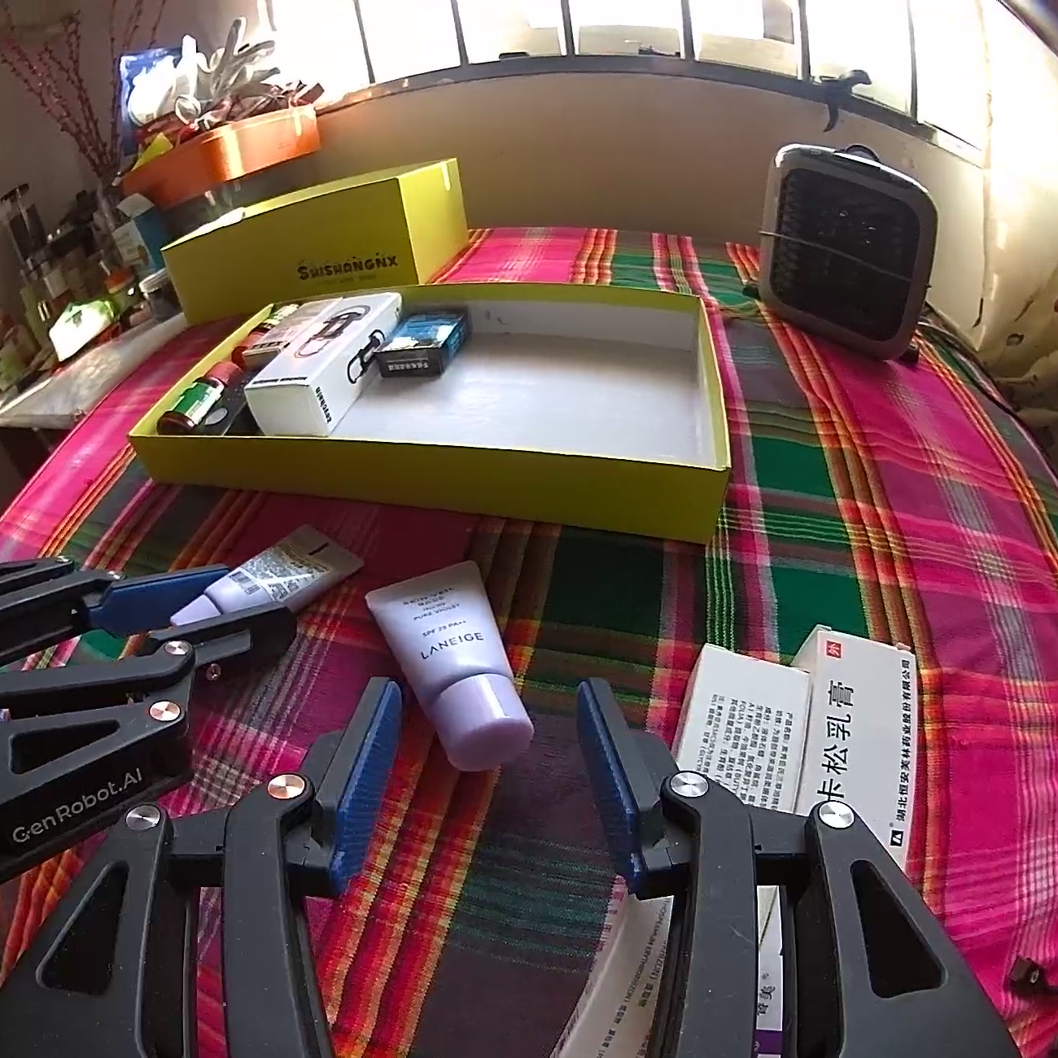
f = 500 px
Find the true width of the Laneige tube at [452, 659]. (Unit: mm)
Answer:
About 26 mm, judging by the image.
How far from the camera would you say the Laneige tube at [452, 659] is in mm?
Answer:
125 mm or so.
